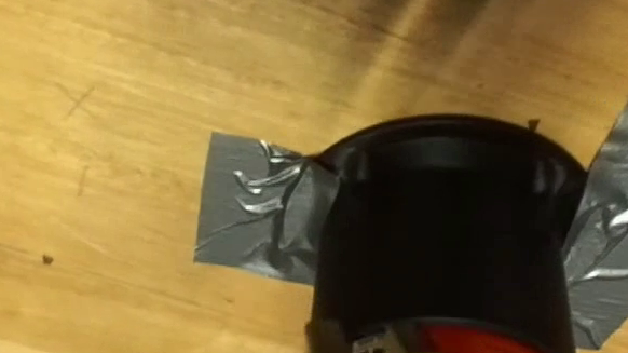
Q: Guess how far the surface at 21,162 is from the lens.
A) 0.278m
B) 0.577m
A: A) 0.278m
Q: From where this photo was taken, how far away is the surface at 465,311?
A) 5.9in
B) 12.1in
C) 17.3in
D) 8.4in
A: D) 8.4in
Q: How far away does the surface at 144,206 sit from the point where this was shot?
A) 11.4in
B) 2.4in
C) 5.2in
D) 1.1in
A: A) 11.4in
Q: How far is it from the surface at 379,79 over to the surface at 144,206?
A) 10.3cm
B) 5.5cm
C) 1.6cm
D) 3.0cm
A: A) 10.3cm
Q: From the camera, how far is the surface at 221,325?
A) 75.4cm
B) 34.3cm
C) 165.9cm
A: B) 34.3cm
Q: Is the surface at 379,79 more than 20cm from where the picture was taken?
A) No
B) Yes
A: B) Yes
